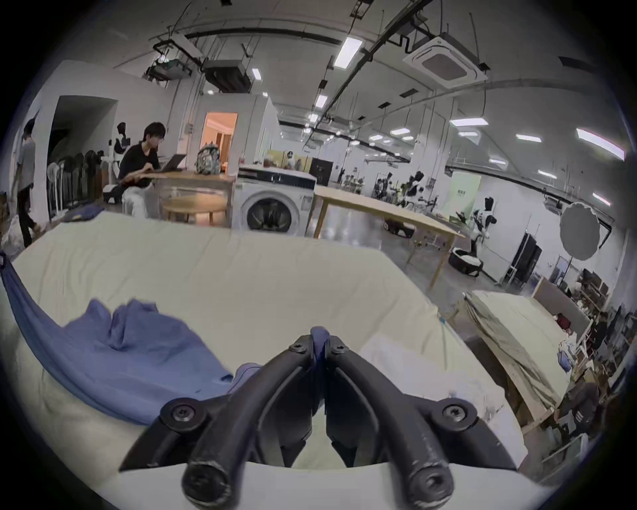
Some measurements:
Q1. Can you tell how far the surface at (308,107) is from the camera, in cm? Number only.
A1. 667.8

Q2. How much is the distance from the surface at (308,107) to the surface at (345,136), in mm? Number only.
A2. 2186

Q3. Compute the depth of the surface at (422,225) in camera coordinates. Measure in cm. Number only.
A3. 159.7

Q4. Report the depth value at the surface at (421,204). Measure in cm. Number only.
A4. 377.4

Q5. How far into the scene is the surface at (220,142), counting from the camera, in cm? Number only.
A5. 535.0

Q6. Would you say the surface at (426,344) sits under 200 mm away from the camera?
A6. no

